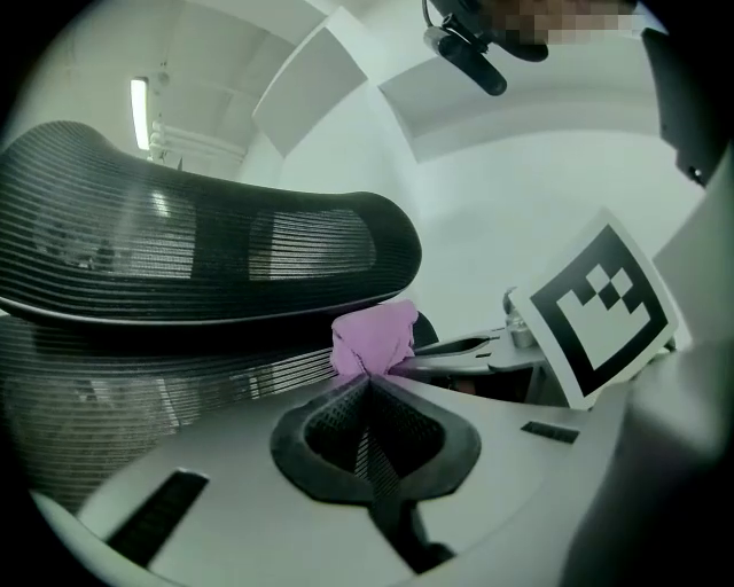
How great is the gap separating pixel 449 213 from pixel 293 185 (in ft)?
1.51

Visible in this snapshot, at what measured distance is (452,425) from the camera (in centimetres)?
5.2

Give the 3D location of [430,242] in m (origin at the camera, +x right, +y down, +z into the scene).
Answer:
(0.157, -0.126, 0.400)

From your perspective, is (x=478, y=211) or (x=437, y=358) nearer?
(x=437, y=358)

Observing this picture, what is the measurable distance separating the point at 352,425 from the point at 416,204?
1.493 feet

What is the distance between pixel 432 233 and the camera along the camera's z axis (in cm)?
39.5

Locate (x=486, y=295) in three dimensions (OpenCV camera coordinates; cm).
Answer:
(26.4, 0.3, 33.6)

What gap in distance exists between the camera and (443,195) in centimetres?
37.1

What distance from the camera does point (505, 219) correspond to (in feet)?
0.96

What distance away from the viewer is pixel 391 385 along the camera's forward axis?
0.09m

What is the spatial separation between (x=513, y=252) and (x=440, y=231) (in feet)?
0.55

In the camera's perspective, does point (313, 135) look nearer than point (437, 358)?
No

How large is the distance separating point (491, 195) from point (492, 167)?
2.85 inches

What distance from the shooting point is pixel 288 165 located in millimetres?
500

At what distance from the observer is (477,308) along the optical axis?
1.147 ft

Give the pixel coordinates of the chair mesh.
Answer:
(159, 218)

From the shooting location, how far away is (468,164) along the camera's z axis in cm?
32.5

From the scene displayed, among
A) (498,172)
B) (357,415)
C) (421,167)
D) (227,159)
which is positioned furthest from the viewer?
(227,159)
